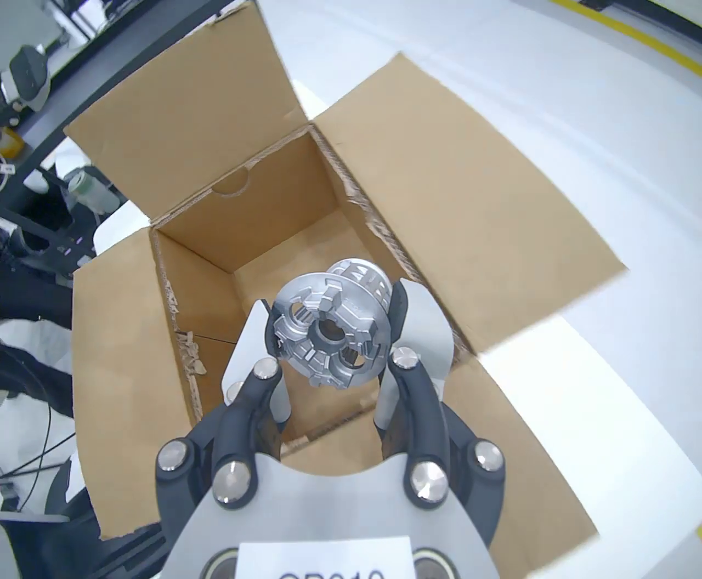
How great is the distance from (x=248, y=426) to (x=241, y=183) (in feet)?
1.094

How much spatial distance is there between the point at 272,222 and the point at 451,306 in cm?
30.4

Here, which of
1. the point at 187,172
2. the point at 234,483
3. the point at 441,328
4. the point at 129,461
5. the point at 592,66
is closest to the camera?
the point at 234,483

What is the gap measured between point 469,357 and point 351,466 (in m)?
0.113

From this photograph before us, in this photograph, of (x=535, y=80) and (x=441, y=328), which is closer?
(x=441, y=328)

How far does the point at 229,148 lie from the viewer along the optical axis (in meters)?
0.304

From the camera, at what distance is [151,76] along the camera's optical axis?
232 millimetres

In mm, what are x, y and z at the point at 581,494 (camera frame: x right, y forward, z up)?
(259, 263, -216)

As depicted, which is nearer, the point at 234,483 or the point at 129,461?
the point at 234,483

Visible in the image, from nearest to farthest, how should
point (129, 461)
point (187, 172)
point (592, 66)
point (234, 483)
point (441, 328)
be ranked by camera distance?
1. point (234, 483)
2. point (441, 328)
3. point (129, 461)
4. point (187, 172)
5. point (592, 66)

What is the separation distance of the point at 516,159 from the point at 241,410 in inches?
10.58

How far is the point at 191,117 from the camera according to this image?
266 mm

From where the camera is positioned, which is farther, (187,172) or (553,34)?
(553,34)

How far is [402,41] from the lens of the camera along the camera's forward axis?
4.690ft

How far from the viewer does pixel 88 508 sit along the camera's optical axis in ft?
2.128

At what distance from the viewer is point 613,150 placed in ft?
3.203

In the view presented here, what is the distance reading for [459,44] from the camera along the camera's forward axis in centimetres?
133.1

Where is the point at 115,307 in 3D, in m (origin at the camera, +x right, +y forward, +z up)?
(-0.249, 0.284, -0.015)

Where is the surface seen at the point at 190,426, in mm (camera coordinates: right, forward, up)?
(-131, 228, -115)

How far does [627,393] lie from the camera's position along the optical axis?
10.88 inches

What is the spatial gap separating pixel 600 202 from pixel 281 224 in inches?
48.45

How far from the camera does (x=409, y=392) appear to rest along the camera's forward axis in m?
0.079

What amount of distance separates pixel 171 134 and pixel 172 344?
0.221 m
